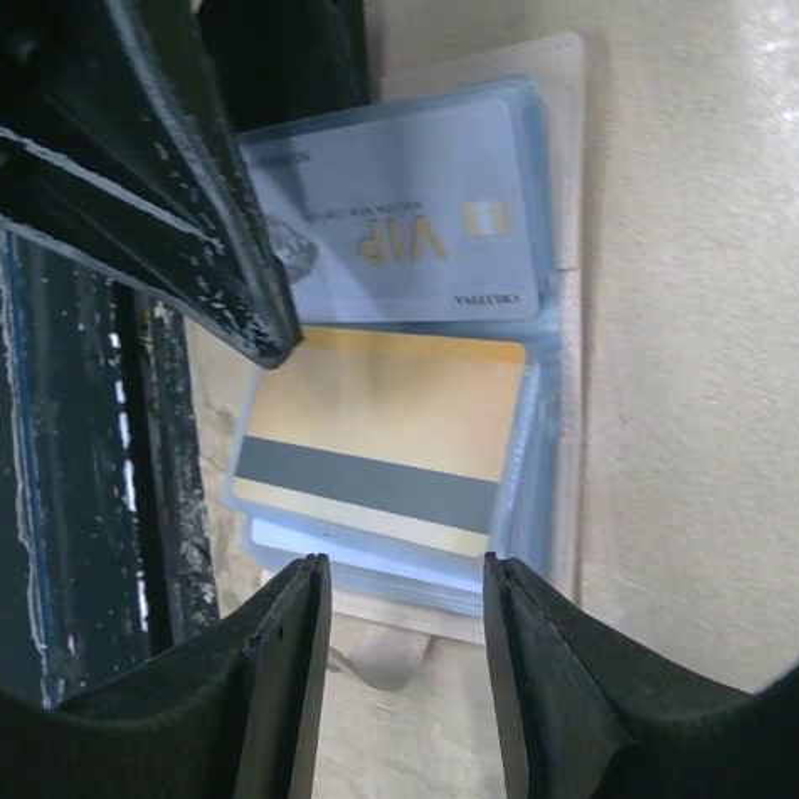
- lateral correction for the yellow-orange credit card @ (x=375, y=438) (cm): left: 0.8
- the pale credit card @ (x=391, y=189) from gripper fingertips (cm): 10.4
